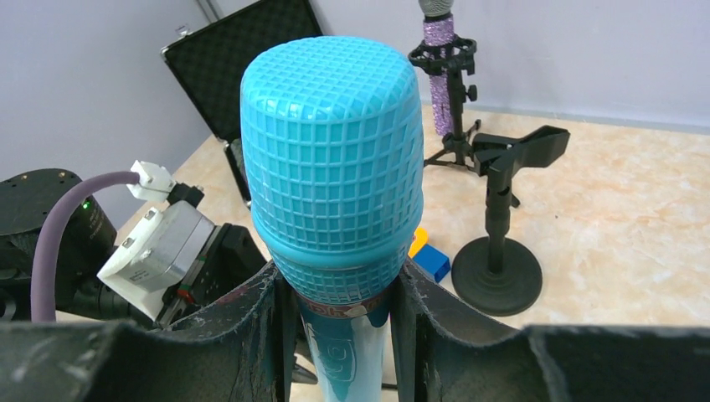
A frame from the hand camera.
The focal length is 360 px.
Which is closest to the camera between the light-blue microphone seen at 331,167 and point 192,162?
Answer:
The light-blue microphone seen at 331,167 is the nearer one.
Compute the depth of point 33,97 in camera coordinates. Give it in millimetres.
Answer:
629 mm, roughly.
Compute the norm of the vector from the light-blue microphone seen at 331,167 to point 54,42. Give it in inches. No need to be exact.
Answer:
About 32 in, straight-line.
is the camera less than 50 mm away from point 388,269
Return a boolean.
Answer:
false
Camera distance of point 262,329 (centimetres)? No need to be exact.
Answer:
About 8 cm.
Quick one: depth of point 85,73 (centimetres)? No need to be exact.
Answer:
The depth is 68 cm.
